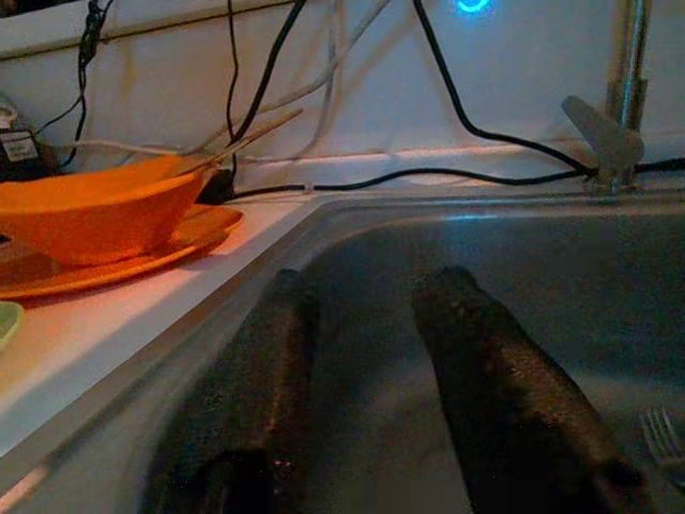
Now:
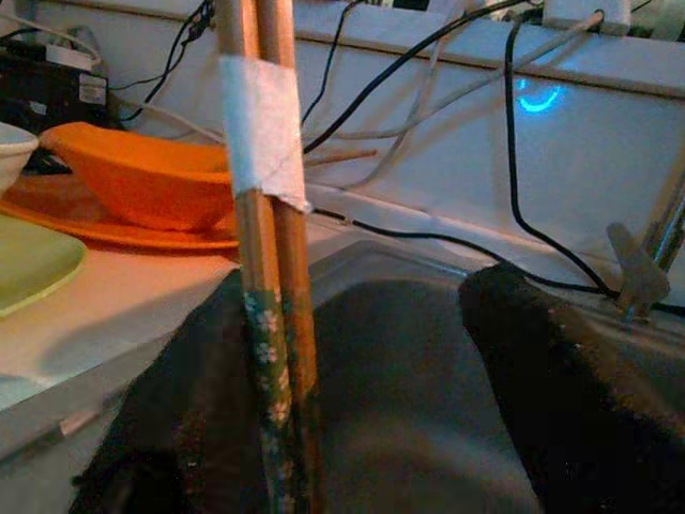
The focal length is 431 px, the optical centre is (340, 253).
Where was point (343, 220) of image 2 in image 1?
[303, 189]
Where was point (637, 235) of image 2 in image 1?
[597, 103]
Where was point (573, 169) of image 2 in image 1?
[513, 57]
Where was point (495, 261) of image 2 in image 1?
[466, 179]
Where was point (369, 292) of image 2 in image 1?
[342, 253]
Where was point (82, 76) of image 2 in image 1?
[3, 136]
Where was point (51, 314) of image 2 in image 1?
[1, 385]
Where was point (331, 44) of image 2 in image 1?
[227, 15]
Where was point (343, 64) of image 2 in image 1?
[246, 33]
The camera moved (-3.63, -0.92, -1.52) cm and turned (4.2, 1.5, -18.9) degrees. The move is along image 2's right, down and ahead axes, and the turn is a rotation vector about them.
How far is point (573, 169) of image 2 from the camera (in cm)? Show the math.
Same point in image 1: (513, 57)
Lens distortion: small
Corrected for the turn = (513, 57) rotated by (-4.2, -1.5, 18.9) degrees = (543, 157)
Shift in x = 543 − 573 = -30 px
Pixels from centre = 543 − 340 = 203 px
Depth = (focal length × move right − pixels from centre × move ahead) ÷ shift = (431 × (-3.63) − 203 × (-1.52)) ÷ (-30) = (-1564.53 − (-308.56)) ÷ (-30) = -1255.97 ÷ (-30) = 41.9 cm
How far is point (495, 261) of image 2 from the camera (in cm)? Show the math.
Same point in image 1: (466, 179)
Lens distortion: small
Corrected for the turn = (466, 179) rotated by (-4.2, -1.5, 18.9) degrees = (465, 253)
Shift in x = 465 − 495 = -30 px
Pixels from centre = 465 − 340 = 125 px
Depth = (focal length × move right − pixels from centre × move ahead) ÷ shift = (431 × (-3.63) − 125 × (-1.52)) ÷ (-30) = (-1564.53 − (-190)) ÷ (-30) = -1374.53 ÷ (-30) = 45.8 cm
